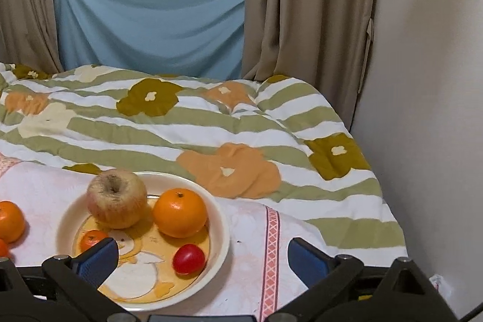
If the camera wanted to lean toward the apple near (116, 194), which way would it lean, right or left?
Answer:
left
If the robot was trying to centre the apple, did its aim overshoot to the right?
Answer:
yes
